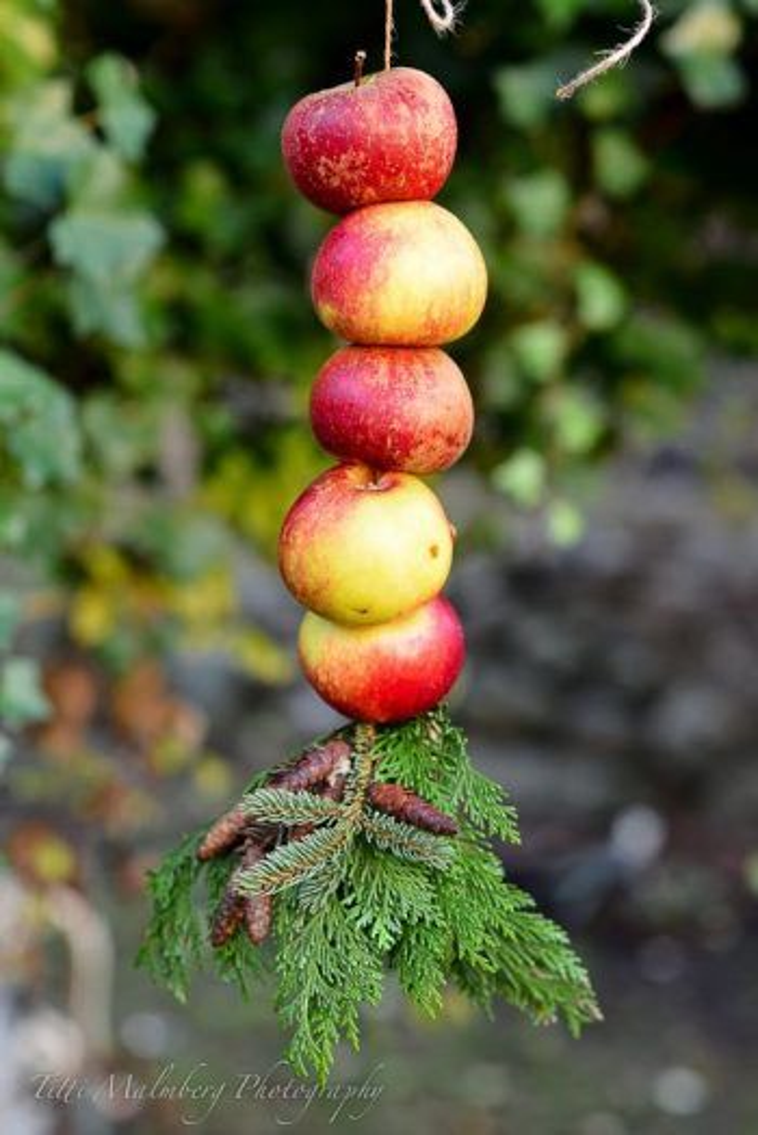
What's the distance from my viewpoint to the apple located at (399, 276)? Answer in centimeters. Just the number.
93.8
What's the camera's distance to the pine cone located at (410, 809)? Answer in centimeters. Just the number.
96.5
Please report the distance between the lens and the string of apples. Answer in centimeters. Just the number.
94.6
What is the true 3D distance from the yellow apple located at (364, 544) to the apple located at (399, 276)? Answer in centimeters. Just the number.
11.0
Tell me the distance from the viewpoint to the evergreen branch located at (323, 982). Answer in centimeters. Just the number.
93.7
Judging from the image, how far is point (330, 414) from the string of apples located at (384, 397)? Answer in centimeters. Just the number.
2.6
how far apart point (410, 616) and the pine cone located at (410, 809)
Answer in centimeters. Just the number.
8.1
